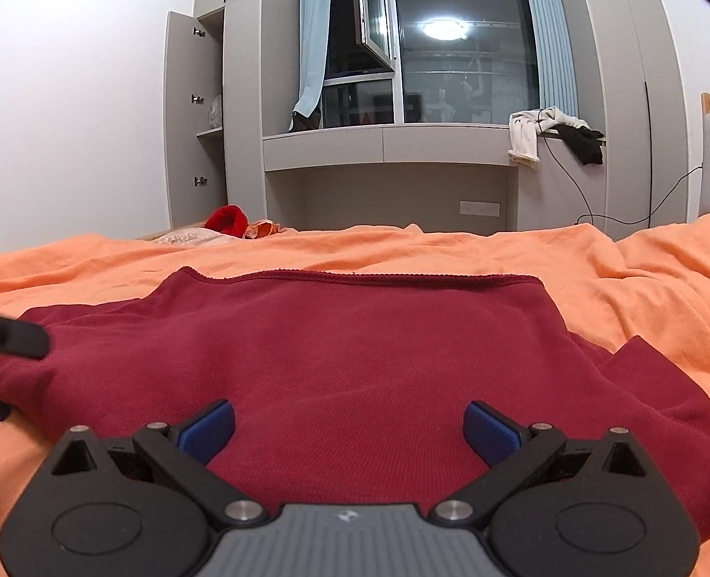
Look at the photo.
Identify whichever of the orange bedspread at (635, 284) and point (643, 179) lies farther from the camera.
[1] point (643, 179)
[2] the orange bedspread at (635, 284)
[1]
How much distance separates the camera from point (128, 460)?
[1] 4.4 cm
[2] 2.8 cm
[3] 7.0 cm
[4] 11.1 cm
[3]
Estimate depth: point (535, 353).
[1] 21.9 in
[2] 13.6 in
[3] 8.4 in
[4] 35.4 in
[3]
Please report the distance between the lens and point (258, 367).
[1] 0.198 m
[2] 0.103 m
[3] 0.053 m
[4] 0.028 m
[1]
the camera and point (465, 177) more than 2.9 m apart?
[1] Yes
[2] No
[2]
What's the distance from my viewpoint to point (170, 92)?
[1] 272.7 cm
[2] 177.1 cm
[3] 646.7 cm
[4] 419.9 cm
[2]
